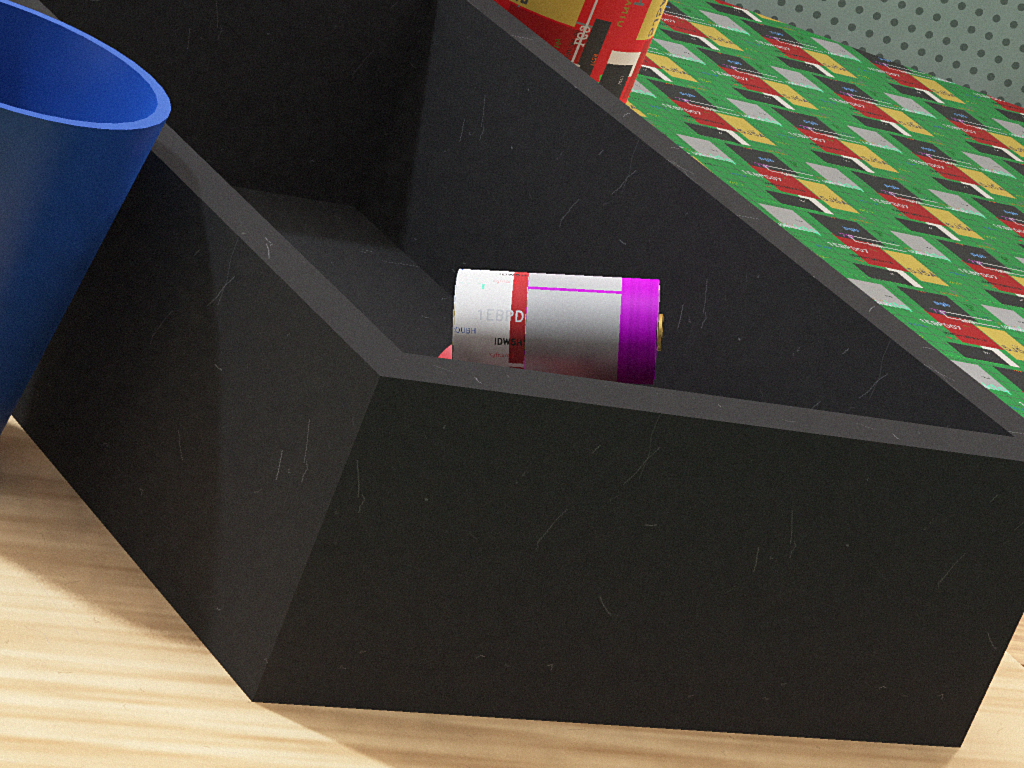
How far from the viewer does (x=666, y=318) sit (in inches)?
36.98

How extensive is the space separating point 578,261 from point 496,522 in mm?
233

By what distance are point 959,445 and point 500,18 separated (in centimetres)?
25.9

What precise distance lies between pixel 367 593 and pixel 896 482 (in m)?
0.132

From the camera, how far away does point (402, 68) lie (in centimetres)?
104.3

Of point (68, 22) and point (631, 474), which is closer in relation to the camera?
point (631, 474)

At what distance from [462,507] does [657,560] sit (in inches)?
2.20

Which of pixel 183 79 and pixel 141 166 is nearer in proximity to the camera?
pixel 141 166

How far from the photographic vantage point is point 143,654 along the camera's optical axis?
73.8 centimetres

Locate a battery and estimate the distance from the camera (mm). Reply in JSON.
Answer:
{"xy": [559, 324], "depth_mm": 886}

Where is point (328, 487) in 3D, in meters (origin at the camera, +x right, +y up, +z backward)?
(-0.036, -0.021, -0.723)

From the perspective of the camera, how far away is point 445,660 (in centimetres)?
75.8

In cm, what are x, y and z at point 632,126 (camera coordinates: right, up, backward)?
(3.2, 6.8, -96.5)

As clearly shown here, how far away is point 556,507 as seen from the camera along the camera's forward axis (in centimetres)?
75.4

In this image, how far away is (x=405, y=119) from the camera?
104.2 cm

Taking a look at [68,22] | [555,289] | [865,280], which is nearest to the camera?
[555,289]

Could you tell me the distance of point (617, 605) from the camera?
77.6cm

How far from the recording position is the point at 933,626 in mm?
831
